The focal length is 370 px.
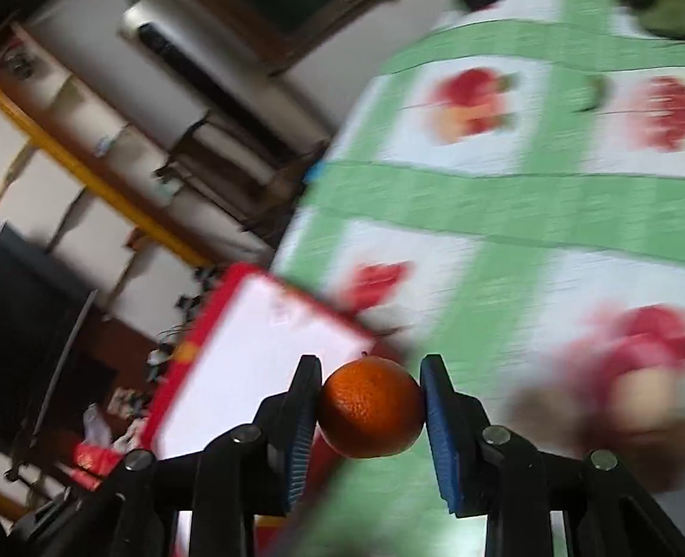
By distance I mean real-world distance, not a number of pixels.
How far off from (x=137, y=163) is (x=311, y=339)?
1.940m

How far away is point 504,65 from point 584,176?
0.157 metres

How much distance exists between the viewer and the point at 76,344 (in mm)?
1586

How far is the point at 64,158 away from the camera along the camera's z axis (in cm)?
144.1

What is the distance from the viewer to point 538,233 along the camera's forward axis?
0.650 feet

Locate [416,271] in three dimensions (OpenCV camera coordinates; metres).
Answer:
(0.053, -0.005, 0.261)

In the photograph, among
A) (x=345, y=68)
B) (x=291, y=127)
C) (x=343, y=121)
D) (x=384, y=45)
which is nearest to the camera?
(x=384, y=45)

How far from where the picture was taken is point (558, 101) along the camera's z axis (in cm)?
23.7

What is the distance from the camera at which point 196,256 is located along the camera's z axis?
1914 mm

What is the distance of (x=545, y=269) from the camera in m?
0.181

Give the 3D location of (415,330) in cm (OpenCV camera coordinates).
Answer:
(4.7, 3.3, 23.0)

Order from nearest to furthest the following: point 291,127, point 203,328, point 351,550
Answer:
point 351,550 → point 203,328 → point 291,127

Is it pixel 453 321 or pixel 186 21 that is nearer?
pixel 453 321

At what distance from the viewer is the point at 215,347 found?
15.90 inches

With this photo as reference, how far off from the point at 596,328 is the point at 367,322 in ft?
0.529

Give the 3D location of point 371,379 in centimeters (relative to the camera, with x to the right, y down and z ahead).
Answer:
(0.8, 2.9, 10.1)

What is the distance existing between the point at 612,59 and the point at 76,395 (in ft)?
7.735

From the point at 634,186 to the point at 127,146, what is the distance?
2146 millimetres

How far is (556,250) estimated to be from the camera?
0.182 meters

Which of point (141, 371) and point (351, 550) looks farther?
point (141, 371)

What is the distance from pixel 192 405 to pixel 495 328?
13.15 inches

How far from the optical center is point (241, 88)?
5.307 ft
